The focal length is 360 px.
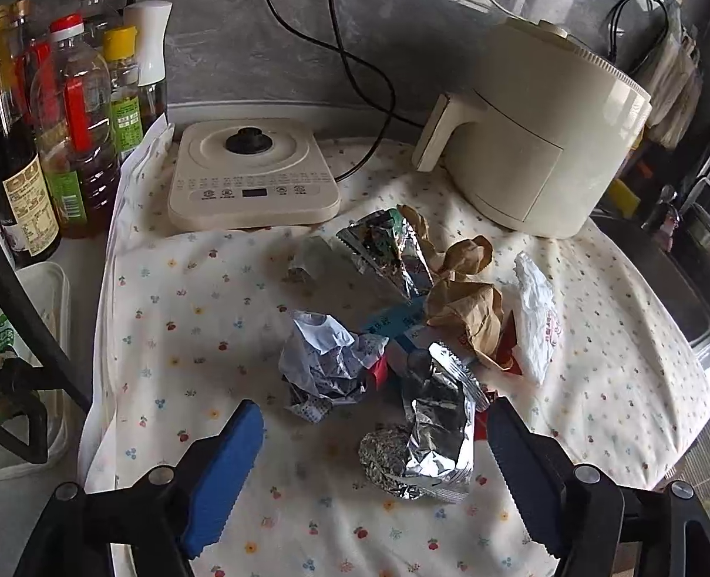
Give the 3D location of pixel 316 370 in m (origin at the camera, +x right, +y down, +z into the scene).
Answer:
(-0.022, 0.047, 0.206)

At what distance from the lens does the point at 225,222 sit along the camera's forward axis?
30.6 cm

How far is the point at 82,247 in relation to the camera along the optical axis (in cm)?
27.9

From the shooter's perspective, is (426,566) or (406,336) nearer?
(426,566)

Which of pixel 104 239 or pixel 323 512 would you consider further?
pixel 104 239

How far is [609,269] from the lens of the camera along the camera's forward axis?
1.402 ft

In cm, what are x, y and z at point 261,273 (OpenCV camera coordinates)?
(-7.9, -1.3, 30.0)

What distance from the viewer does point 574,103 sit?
0.297 m

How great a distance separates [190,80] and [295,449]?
1.502ft

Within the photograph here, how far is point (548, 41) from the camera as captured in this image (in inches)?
10.87

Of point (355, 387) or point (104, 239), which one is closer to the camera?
point (355, 387)

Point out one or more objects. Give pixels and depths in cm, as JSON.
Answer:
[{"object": "foil wrapper", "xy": [426, 445], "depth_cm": 17.4}, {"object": "flowered cloth", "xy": [315, 568], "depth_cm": 15.8}]

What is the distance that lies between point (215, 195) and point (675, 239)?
2.987 feet

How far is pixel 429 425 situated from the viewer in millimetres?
184

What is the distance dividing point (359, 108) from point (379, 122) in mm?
39

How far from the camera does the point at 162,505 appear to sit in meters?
0.060

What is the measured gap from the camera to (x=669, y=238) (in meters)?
0.508

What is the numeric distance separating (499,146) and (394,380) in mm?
304
